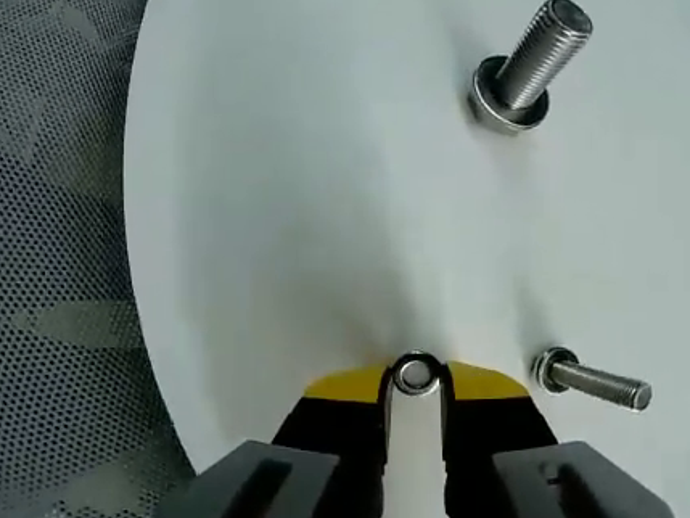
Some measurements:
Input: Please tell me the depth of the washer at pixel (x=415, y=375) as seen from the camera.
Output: The depth is 12.8 cm.
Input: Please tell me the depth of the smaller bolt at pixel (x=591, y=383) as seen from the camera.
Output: The depth is 9.0 cm.
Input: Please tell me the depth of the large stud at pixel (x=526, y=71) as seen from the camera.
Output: The depth is 9.9 cm.
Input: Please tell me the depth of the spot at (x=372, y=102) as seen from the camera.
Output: The depth is 14.1 cm.
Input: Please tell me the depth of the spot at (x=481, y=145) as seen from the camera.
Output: The depth is 13.6 cm.
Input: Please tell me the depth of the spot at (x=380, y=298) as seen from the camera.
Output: The depth is 13.4 cm.
